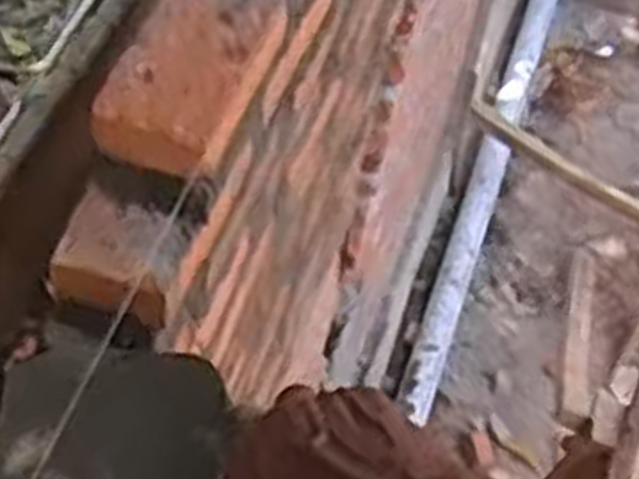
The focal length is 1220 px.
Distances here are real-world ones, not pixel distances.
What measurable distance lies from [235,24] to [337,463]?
14.65 inches

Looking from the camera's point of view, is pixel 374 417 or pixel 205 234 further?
pixel 205 234

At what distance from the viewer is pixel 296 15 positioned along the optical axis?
859 mm

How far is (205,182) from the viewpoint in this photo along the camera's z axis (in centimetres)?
75.9

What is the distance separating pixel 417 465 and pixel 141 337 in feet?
0.986

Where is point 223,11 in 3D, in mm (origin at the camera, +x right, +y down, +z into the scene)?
(-63, -150, 797)

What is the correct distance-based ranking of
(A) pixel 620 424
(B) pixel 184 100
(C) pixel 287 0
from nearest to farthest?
(B) pixel 184 100
(C) pixel 287 0
(A) pixel 620 424

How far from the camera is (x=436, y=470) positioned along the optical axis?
49.9 cm

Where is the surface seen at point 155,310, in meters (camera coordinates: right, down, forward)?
(-0.100, 0.043, 0.739)

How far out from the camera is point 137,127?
736 millimetres

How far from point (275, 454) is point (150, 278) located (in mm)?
235

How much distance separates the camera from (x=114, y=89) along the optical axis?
0.748 metres

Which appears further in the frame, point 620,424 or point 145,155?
point 620,424

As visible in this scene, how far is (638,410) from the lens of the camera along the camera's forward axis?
156.6 cm

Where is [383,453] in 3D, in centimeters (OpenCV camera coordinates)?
(2.7, 8.9, 51.1)

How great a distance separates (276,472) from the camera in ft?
1.685

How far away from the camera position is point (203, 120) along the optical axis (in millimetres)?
747

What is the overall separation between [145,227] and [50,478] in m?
0.164

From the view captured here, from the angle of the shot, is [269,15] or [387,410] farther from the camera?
[269,15]

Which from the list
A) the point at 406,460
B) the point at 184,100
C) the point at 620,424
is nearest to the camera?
the point at 406,460

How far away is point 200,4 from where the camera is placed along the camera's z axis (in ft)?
2.622

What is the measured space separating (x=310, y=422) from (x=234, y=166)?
307mm

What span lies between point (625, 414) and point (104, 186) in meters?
0.986
